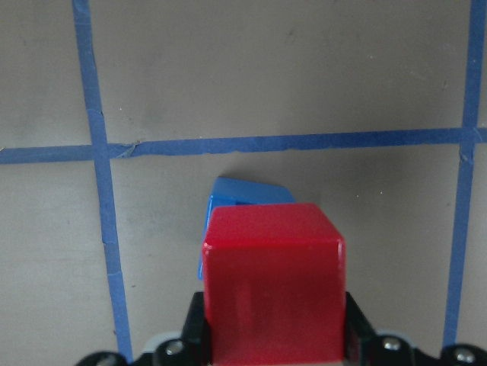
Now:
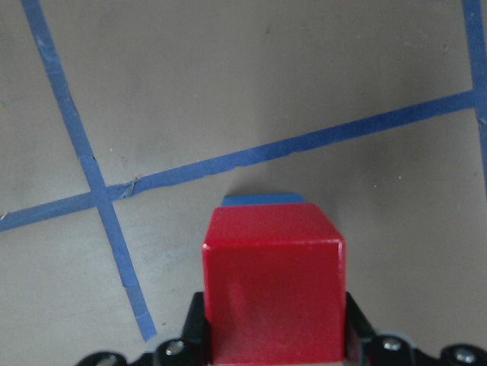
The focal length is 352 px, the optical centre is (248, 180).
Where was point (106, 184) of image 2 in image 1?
[108, 141]
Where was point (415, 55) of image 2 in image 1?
[418, 85]
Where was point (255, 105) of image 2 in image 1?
[265, 98]
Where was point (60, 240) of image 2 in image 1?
[50, 185]
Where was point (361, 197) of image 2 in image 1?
[342, 204]
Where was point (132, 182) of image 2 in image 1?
[133, 144]
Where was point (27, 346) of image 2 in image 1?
out of view
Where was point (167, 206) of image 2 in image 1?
[162, 174]
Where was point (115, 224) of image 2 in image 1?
[108, 181]
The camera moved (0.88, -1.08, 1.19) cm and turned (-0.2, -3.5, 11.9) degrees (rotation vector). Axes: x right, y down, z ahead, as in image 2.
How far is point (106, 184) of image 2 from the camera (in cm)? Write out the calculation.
In image 1: (108, 141)
Lens distortion: small
With the camera's turn undone = (108, 141) rotated by (0.2, 3.5, -11.9) degrees = (127, 168)
Disparity in x = 127 − 106 = 21 px
Pixels from centre = 127 − 248 = -121 px
Depth = (focal length × move right − pixels from centre × move ahead) / disparity = (352 × 0.88 − (-121) × 1.19) / 21 = (309.76 − (-143.99)) / 21 = 453.75 / 21 = 21.6 cm
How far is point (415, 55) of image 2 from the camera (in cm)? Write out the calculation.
In image 1: (418, 85)
Lens distortion: small
With the camera's turn undone = (418, 85) rotated by (0.2, 3.5, -11.9) degrees = (421, 44)
Disparity in y = 44 − 55 = -11 px
Pixels from centre = 44 − 180 = -136 px
Depth = (focal length × move down − pixels from centre × move ahead) / disparity = (352 × (-1.08) − (-136) × 1.19) / (-11) = (-380.16 − (-161.84)) / (-11) = -218.32 / (-11) = 19.8 cm
